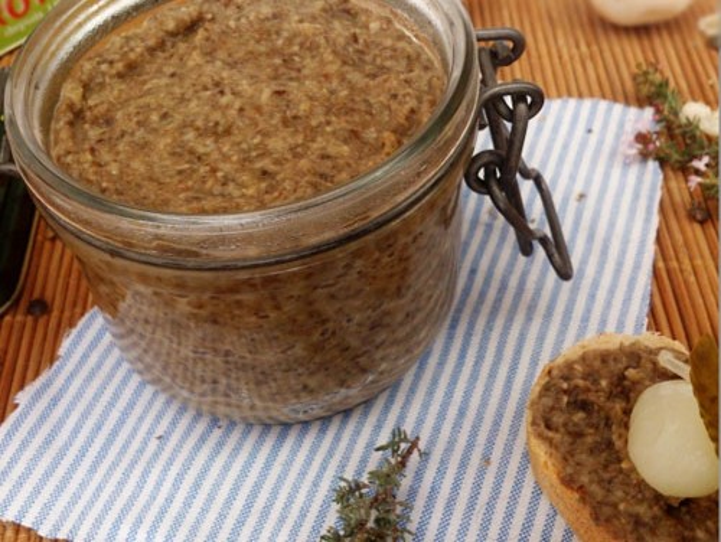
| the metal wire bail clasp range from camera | 303 millimetres. |
